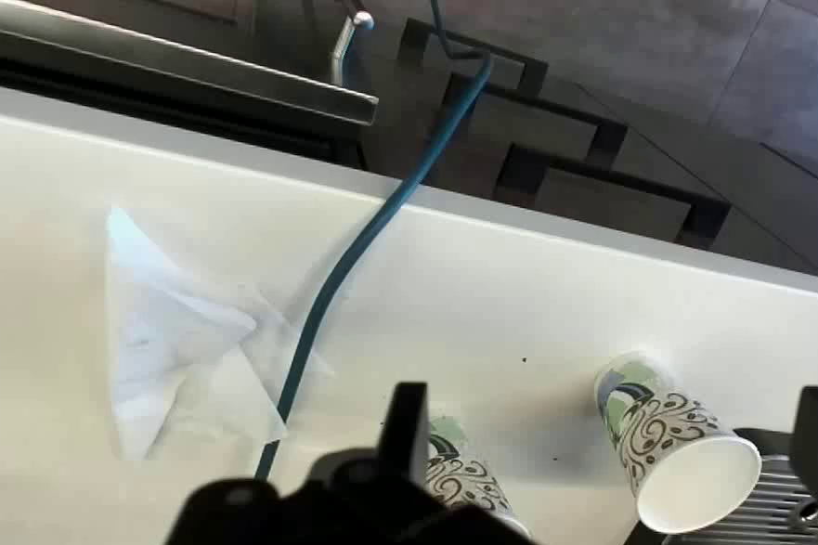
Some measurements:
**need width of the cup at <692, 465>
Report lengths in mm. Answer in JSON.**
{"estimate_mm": 73}

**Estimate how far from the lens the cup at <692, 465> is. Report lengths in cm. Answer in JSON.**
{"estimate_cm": 44.3}

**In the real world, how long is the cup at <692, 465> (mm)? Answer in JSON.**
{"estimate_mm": 125}

